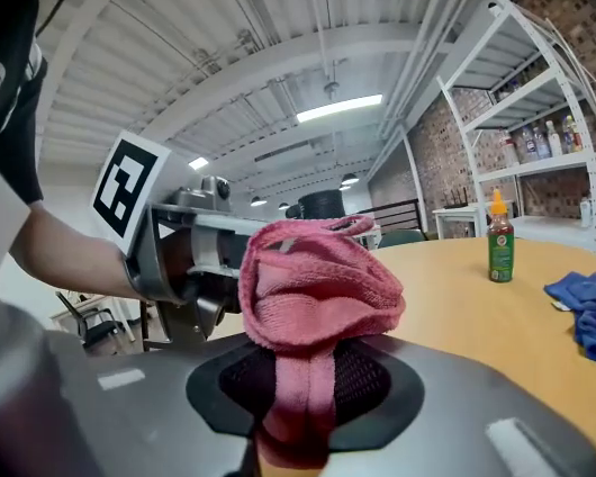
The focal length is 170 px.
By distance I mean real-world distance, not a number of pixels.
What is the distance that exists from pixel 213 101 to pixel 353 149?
13.264 ft

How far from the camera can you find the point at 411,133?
2631 mm

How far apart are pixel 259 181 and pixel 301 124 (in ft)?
8.274

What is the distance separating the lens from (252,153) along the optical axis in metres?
3.474

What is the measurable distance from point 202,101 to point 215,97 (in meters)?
0.160

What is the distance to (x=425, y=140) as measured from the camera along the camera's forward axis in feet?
7.358

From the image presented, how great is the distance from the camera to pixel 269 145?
3.339 meters

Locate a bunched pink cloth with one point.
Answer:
(317, 285)

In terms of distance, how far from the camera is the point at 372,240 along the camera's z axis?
2144 millimetres

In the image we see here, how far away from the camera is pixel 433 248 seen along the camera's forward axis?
0.523 metres

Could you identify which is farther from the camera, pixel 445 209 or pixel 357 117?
pixel 357 117

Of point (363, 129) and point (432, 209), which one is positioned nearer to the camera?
point (432, 209)

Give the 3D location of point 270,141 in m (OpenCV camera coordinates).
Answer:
(-0.595, -2.036, 3.297)

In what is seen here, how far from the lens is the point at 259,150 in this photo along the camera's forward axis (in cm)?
341.9

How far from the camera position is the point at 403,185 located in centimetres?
369.2

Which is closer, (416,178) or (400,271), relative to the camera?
(400,271)

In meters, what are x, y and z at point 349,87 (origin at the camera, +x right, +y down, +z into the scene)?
(0.769, -2.414, 2.116)

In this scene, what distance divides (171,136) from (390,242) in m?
3.536
